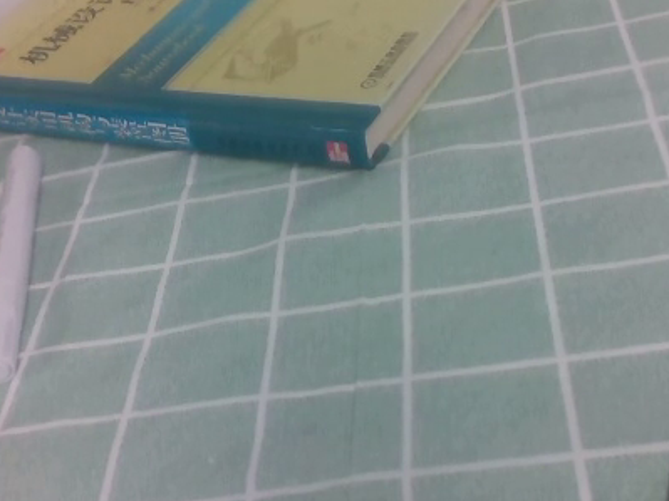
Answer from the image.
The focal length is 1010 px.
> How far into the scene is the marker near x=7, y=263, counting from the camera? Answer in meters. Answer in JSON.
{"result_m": 0.395}
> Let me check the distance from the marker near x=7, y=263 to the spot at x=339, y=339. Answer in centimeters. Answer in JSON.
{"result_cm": 14.5}
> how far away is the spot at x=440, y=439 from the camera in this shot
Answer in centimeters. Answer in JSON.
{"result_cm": 28.8}
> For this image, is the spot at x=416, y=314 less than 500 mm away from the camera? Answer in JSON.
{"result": true}
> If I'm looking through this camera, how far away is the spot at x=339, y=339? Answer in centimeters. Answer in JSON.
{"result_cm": 33.1}
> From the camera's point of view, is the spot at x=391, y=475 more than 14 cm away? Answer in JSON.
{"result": true}
